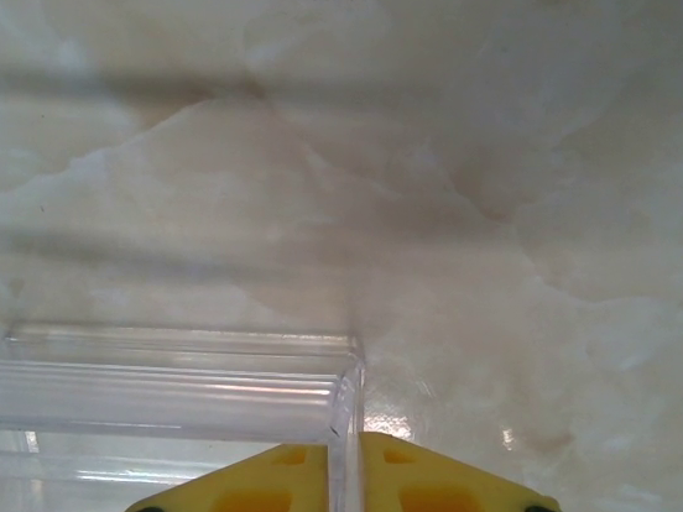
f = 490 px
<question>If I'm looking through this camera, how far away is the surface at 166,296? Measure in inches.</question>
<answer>5.3</answer>
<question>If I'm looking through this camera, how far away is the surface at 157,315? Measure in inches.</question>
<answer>5.3</answer>
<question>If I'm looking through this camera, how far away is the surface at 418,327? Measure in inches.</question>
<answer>5.2</answer>
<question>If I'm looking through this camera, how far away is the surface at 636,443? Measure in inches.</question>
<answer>5.5</answer>
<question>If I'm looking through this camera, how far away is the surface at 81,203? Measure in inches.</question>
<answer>5.0</answer>
